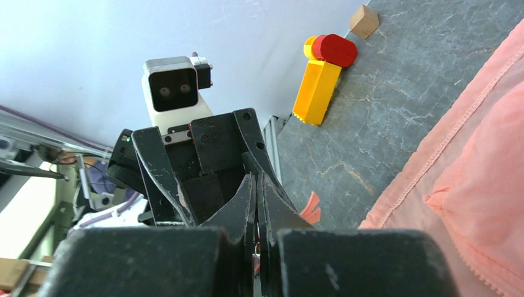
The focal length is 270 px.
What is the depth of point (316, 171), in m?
0.409
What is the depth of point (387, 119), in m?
0.309
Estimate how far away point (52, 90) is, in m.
0.606
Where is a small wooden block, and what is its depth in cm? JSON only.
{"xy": [363, 21], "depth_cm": 38.3}
